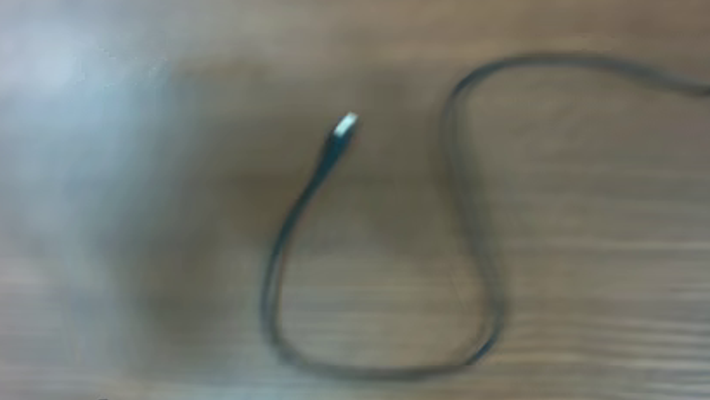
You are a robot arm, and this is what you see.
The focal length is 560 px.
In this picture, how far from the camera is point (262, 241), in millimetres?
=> Maybe 397 mm.
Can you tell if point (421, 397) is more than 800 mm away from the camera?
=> no
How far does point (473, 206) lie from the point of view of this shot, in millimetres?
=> Roughly 368 mm.
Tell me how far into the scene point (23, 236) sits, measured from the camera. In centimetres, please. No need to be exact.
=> It's about 44 cm away.
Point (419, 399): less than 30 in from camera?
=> yes
